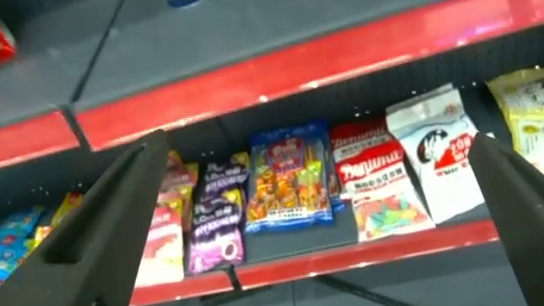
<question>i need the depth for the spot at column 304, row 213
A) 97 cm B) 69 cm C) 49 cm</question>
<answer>B</answer>
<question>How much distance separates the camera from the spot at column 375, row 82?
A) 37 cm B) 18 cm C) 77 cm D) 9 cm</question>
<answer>C</answer>
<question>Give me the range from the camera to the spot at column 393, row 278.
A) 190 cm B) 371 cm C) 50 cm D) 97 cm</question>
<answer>D</answer>
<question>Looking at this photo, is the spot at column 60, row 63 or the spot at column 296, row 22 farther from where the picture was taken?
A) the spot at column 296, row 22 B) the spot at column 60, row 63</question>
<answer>B</answer>
